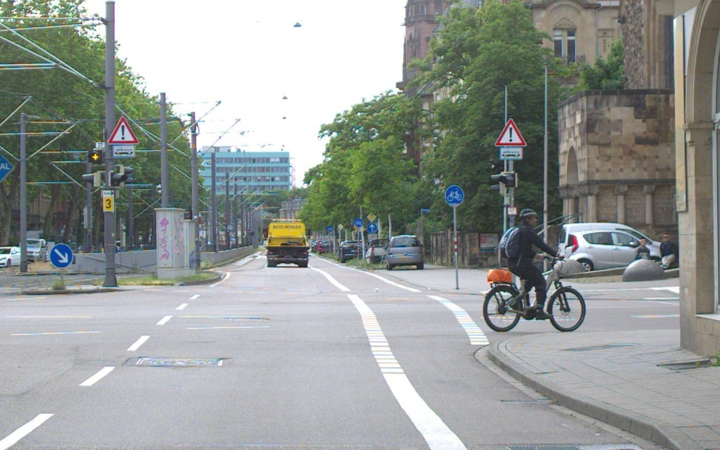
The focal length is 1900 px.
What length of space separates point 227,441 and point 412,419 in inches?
99.4

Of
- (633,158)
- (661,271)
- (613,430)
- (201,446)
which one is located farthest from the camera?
(633,158)

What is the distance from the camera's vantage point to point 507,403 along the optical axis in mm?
18002

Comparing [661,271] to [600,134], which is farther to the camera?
[600,134]

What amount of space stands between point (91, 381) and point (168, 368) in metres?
2.37

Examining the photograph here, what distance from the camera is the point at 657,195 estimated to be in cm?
7267

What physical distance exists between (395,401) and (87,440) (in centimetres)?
474

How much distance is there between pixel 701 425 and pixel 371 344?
11964mm

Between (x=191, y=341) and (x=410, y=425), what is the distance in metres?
11.6

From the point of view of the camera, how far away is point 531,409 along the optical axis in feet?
55.6

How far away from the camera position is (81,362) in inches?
865

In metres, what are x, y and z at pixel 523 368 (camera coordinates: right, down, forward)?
(1.89, 1.66, 22.04)

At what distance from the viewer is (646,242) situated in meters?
64.3

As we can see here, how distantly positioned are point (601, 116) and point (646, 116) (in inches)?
66.6

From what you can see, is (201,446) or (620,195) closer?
(201,446)

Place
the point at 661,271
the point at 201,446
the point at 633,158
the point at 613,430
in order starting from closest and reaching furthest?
the point at 201,446, the point at 613,430, the point at 661,271, the point at 633,158

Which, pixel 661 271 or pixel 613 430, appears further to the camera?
pixel 661 271

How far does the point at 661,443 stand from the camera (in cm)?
1397

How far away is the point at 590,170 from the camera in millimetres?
77376

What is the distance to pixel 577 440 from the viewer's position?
14029 mm

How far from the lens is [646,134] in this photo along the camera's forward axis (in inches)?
2844

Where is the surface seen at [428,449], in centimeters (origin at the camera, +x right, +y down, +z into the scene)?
(48, 156, 1326)

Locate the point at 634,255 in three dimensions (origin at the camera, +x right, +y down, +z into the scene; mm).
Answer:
(9260, 1005, 64242)
